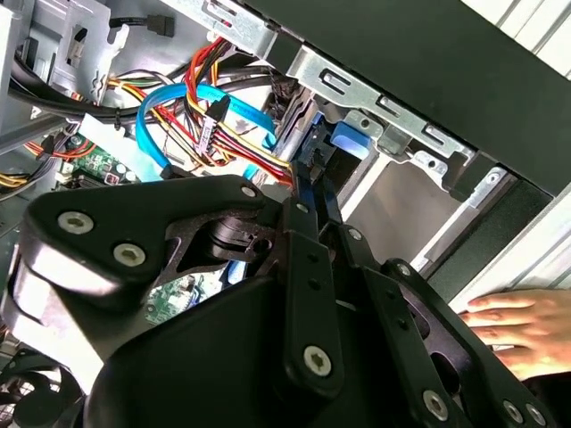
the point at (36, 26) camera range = 26 centimeters
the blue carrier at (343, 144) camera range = 15 centimeters
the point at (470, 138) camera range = 14 centimeters
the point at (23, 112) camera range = 22 centimeters
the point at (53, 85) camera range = 24 centimeters
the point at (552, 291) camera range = 38 centimeters
